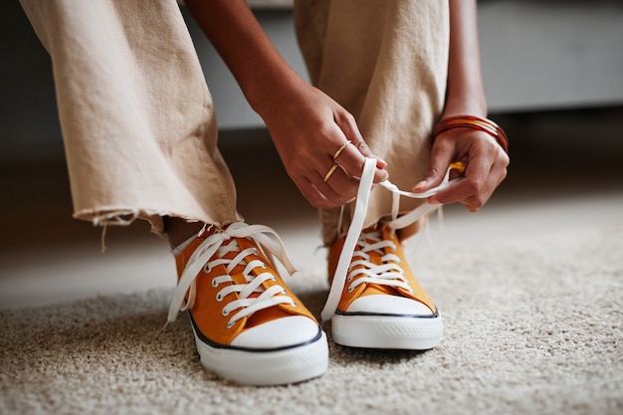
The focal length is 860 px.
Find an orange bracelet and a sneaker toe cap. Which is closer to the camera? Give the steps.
Orange bracelet: pixel (475, 125), depth ≈ 82.7 cm
Sneaker toe cap: pixel (279, 333), depth ≈ 69.6 cm
Comparison: 69.6 < 82.7
Closer to the camera: sneaker toe cap
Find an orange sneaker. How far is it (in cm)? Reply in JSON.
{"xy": [246, 309], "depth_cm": 72.2}
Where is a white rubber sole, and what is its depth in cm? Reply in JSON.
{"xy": [267, 363], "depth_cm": 68.4}
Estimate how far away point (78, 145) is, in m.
0.684
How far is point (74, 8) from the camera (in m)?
0.697
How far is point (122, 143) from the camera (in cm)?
69.5
